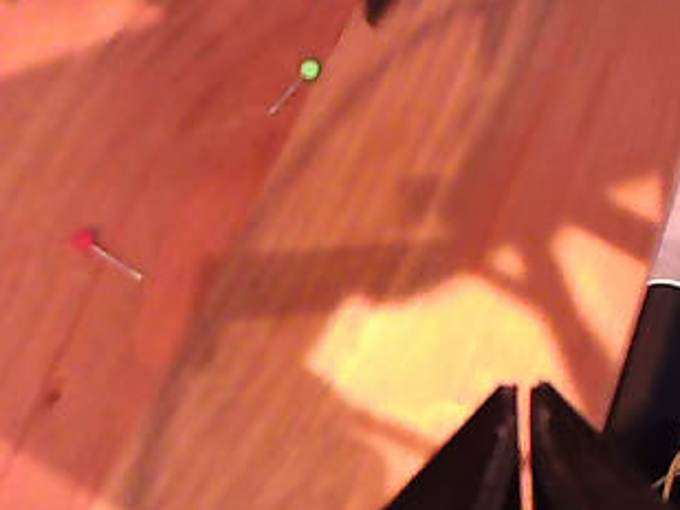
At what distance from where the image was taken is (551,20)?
23.7cm

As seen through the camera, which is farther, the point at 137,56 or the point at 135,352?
the point at 137,56

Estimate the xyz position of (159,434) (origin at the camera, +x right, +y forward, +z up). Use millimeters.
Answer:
(-35, 205, -35)

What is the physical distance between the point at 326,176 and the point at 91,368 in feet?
0.203

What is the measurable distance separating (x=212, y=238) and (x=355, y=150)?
0.037 meters

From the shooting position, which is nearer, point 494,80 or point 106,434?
point 106,434

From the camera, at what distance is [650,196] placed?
220mm

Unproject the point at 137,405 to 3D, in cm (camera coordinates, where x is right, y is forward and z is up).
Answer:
(-3.9, 20.7, -2.9)

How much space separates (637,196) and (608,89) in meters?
0.029

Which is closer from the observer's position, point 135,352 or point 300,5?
point 135,352

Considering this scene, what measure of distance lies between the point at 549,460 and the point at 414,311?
106 millimetres

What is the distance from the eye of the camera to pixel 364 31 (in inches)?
9.29

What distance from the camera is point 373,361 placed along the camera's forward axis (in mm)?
209

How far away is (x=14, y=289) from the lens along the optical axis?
0.216m

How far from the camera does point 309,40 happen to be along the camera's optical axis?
236 millimetres

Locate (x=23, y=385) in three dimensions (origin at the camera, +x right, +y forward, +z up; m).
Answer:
(-0.061, 0.209, -0.025)

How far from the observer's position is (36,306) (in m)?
0.215

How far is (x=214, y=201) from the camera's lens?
22.2cm

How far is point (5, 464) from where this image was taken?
0.669 feet

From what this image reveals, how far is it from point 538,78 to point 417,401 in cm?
8.3

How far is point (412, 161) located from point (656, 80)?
0.064 m
